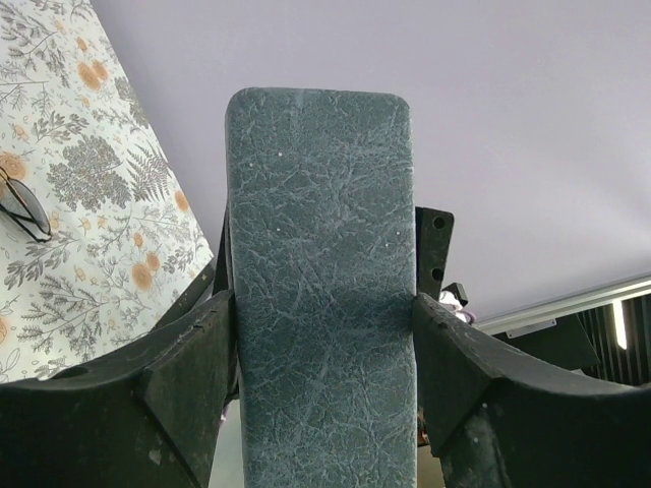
Operator: Of point (169, 463) and point (460, 208), which one is farther from the camera?
Robot: Point (460, 208).
Operator: Of point (498, 270) and point (628, 26), which one is farther from the camera?
Robot: Point (498, 270).
Operator: Of point (435, 173) and point (6, 261), which one is farther from the camera?
Robot: Point (435, 173).
Operator: Distance of point (223, 133) from the lens? No need to be exact.
Robot: ~74 cm.
